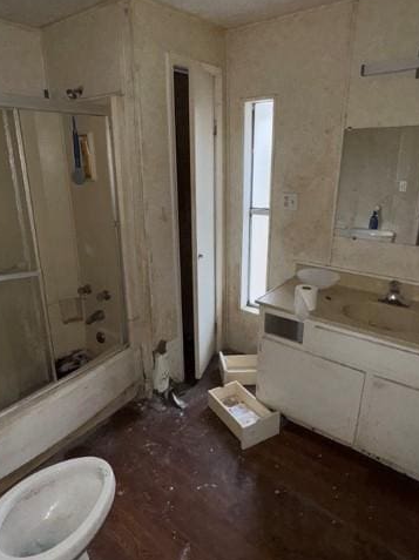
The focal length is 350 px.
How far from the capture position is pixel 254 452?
196cm

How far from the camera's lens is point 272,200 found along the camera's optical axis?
2319mm

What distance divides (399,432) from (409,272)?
0.82 m

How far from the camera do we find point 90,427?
2.09 m

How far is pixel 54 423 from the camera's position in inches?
72.3

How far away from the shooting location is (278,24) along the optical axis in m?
2.00

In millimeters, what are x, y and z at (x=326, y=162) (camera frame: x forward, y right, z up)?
(2062, 685, 699)

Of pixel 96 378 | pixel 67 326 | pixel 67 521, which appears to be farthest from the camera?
pixel 67 326

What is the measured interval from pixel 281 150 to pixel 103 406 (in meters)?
1.94

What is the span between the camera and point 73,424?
194 centimetres

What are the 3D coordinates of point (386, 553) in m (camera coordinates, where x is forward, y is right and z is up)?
(1.50, 0.71, -1.10)

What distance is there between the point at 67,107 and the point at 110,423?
1.82 meters

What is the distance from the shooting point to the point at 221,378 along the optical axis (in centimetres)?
254

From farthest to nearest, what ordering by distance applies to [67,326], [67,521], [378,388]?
[67,326], [378,388], [67,521]

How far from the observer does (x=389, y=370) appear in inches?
65.9

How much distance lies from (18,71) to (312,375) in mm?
2442

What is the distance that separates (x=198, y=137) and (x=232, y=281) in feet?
3.56

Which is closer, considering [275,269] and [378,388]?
[378,388]

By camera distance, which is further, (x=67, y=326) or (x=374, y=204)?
(x=67, y=326)

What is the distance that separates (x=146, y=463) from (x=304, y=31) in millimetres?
2535

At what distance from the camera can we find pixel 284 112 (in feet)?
6.94

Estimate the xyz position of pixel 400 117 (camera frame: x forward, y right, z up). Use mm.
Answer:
(1810, 977, 839)

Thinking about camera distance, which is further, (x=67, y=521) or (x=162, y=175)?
(x=162, y=175)
